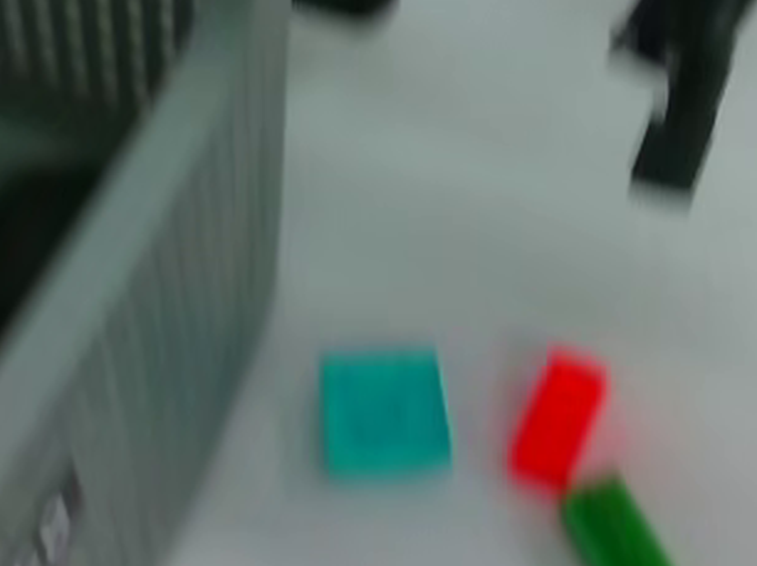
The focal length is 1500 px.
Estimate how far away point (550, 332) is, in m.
0.41
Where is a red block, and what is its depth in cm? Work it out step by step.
Position in the image: (557, 418)
Edges: (532, 482), (583, 359)
Size in pixels = sqrt((583 - 532)^2 + (482 - 359)^2) = 133 px
Physical size ≈ 3.4 cm
Depth = focal length * physical size / size in pixels = 1500 * 3.4 / 133 = 38.3 cm
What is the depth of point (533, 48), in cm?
48.3
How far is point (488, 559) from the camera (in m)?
0.37
